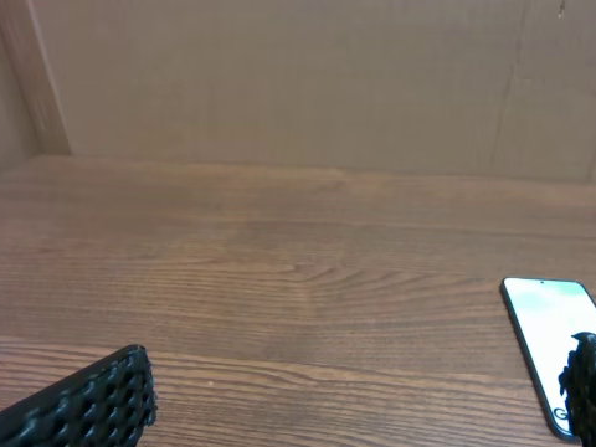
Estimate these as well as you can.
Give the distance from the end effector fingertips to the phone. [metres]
0.31 metres

